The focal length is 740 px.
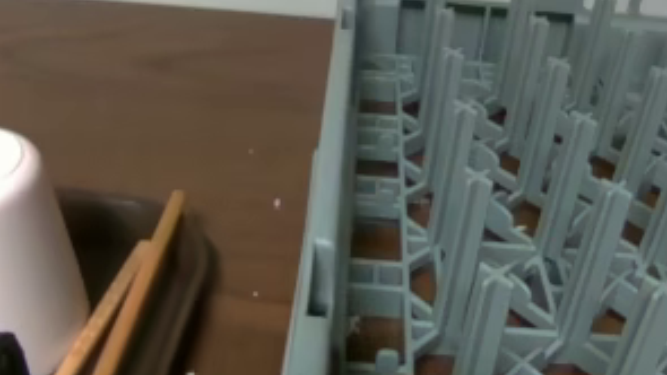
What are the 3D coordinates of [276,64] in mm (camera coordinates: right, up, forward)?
(-41, 90, 533)

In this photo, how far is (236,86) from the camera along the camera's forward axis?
499mm

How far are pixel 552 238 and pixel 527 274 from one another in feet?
0.068

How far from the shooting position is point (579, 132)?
0.317m

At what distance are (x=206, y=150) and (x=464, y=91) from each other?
17.3 centimetres

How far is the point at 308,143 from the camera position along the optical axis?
1.477 feet

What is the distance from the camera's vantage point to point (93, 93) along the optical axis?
481 millimetres

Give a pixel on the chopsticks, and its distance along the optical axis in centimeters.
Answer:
[116, 333], 30.0 centimeters

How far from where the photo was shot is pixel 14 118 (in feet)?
1.471

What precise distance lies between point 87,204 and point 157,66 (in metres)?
0.173

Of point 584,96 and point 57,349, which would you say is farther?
point 584,96

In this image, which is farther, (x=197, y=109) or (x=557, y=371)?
(x=197, y=109)

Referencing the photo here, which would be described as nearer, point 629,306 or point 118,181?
point 629,306

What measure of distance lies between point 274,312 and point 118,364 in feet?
0.237

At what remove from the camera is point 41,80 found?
0.490m

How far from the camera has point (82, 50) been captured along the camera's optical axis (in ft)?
1.731

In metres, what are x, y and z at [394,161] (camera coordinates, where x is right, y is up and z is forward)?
(0.035, 0.016, 0.420)

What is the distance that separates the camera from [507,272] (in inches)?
13.44
